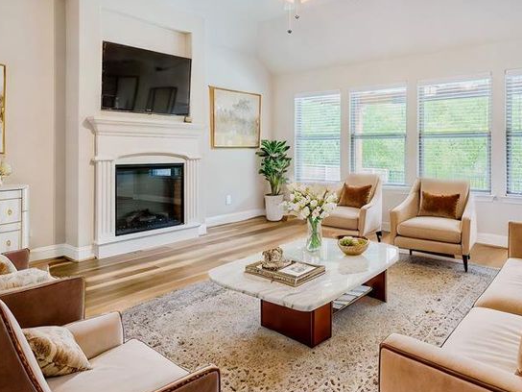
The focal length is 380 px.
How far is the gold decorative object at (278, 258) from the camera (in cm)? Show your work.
Opposite edges: (261, 261), (292, 261)
True span ≈ 22.2 cm
Span in pixels = 292 − 261 = 31 px
Distance = focal length × true span ÷ span in pixels = 380 × 22.2 ÷ 31 = 272.1 cm
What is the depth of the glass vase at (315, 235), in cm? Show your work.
Opposite edges: (314, 218), (314, 252)
True span ≈ 27.7 cm
Span in pixels = 252 − 218 = 34 px
Distance = focal length × true span ÷ span in pixels = 380 × 27.7 ÷ 34 = 309.6 cm
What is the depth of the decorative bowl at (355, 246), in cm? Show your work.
Opposite edges: (338, 243), (369, 243)
True span ≈ 25.3 cm
Span in pixels = 369 − 338 = 31 px
Distance = focal length × true span ÷ span in pixels = 380 × 25.3 ÷ 31 = 310.1 cm
